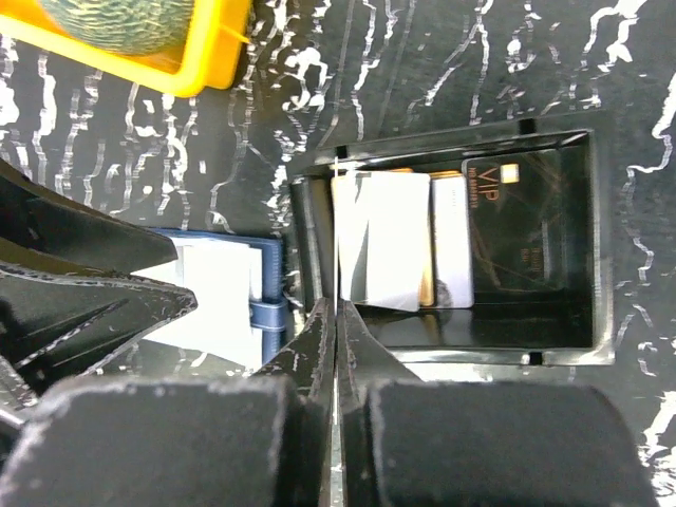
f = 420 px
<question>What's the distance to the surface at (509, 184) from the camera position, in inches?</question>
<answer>The surface at (509, 184) appears at a camera distance of 10.0 inches.</answer>
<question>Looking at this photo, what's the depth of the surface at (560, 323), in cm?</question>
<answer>The z-distance from the camera to the surface at (560, 323) is 22.6 centimetres.</answer>
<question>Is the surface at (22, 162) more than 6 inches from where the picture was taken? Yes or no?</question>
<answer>yes</answer>
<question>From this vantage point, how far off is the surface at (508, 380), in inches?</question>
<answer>Along the camera's viewing axis, the surface at (508, 380) is 11.3 inches out.</answer>
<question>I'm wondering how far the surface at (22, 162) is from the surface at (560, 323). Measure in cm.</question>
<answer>The vector from the surface at (560, 323) to the surface at (22, 162) has a length of 47.1 centimetres.</answer>
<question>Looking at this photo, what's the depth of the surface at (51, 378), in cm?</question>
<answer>The estimated depth of the surface at (51, 378) from the camera is 18.4 centimetres.</answer>
